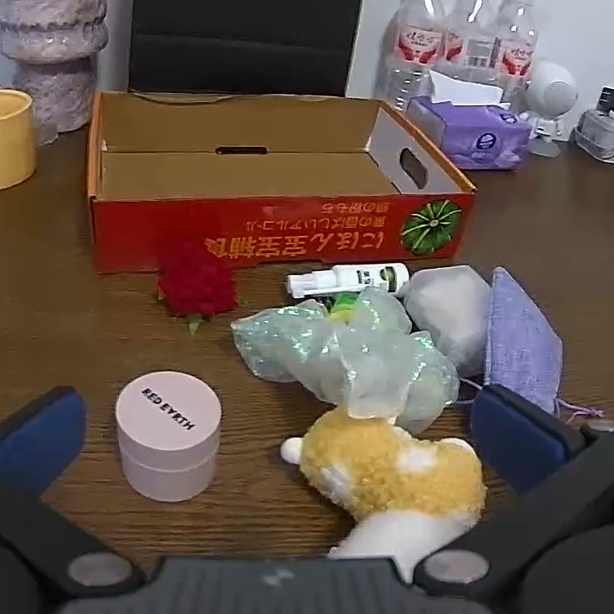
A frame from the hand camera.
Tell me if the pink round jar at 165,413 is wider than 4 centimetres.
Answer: Yep.
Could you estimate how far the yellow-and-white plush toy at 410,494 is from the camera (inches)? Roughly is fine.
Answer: 11 inches.
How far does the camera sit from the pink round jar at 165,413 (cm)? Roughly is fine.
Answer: 30 centimetres.
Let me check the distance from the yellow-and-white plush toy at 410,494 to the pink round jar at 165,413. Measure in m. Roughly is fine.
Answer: 0.13 metres.
